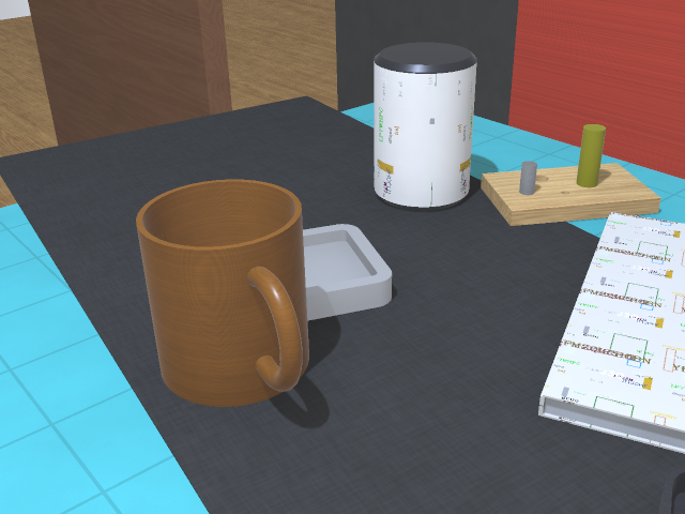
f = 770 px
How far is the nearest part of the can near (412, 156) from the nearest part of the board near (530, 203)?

12 mm.

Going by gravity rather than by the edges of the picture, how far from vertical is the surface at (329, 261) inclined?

90 deg.

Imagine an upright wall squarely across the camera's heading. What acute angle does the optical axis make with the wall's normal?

29 deg.

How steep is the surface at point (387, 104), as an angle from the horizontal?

90 deg.

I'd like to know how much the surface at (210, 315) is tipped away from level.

90 deg.

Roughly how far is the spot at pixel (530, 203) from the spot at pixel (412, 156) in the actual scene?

92 mm.

